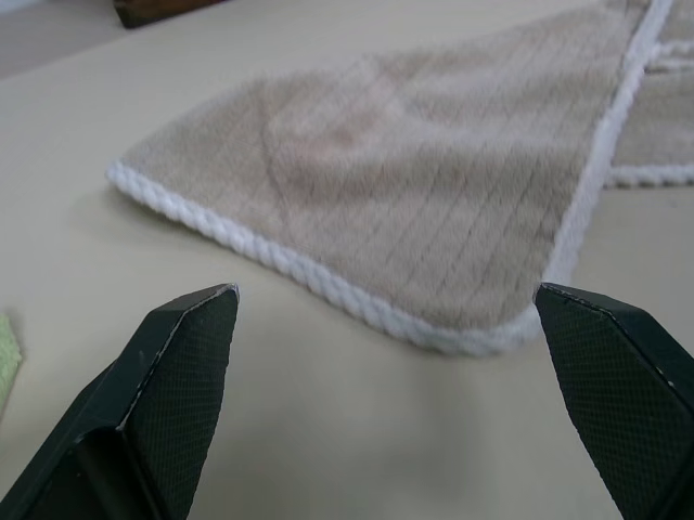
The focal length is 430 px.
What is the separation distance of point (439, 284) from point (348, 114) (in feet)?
0.371

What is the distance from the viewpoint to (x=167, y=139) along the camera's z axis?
0.203m

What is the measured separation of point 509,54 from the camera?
0.264 meters

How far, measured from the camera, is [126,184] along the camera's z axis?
0.195 meters

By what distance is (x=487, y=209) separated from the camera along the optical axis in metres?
0.174

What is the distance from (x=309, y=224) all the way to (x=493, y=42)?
0.635ft

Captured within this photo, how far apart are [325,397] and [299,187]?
10.1 cm

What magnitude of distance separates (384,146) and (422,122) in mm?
29

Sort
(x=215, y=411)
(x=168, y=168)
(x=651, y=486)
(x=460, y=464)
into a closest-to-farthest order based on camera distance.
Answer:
(x=651, y=486)
(x=215, y=411)
(x=460, y=464)
(x=168, y=168)

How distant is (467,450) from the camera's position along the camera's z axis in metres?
0.116

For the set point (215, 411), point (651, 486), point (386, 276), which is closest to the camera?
point (651, 486)

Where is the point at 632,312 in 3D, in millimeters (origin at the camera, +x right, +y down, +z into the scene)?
(50, 9, 75)

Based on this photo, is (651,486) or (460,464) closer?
(651,486)

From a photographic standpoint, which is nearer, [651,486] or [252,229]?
[651,486]

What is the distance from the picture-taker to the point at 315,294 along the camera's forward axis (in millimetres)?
160

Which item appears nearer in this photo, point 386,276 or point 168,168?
point 386,276

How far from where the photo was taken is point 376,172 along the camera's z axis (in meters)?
0.198

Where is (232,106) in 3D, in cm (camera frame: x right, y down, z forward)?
(-5.6, -7.6, 20.9)

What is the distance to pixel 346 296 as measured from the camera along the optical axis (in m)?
0.157

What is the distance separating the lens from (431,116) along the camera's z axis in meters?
0.227

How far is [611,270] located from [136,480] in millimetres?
156

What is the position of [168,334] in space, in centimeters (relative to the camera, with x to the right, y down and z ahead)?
(-2.8, 1.2, 6.8)

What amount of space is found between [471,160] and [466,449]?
128 mm
